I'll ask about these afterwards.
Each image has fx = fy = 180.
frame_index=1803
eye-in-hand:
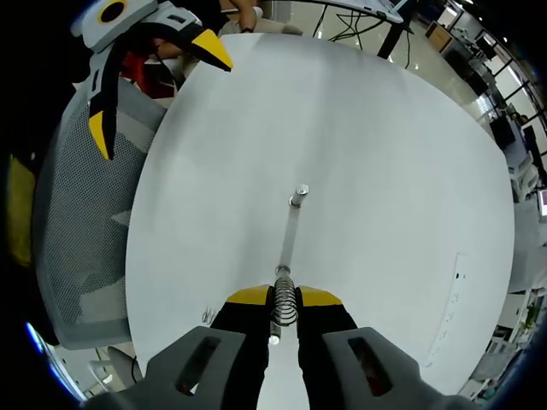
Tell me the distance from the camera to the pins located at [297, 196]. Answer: 17.6 centimetres.
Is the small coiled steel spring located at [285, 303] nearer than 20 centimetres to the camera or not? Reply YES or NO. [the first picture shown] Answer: YES.
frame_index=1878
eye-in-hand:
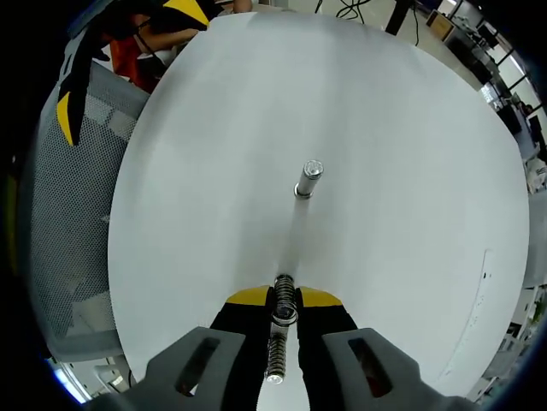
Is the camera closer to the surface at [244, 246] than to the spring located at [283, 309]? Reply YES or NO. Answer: NO.
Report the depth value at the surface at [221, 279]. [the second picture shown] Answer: 15.1 centimetres.
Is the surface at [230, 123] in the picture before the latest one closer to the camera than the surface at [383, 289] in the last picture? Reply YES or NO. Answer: NO.
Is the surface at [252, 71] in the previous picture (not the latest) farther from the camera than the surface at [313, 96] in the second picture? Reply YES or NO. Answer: YES.
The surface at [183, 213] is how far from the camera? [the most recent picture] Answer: 15.9 centimetres.
